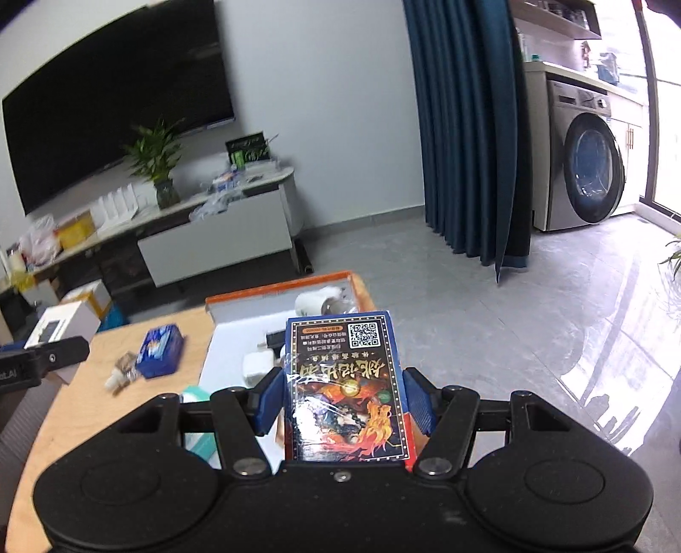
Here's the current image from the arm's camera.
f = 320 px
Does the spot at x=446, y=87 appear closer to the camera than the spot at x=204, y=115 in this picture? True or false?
true
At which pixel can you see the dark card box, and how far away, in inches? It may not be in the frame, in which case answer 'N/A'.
x=345, y=391, 4.9 inches
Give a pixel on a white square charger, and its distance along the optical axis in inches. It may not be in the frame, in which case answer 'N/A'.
x=257, y=366, 13.4 inches
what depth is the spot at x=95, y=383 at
15.3 inches
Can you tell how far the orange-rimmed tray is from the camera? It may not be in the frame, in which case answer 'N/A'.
18.0 inches
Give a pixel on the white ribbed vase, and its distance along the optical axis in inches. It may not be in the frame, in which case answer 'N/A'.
N/A
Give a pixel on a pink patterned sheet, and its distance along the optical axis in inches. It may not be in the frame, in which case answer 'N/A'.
N/A
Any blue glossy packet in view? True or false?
true
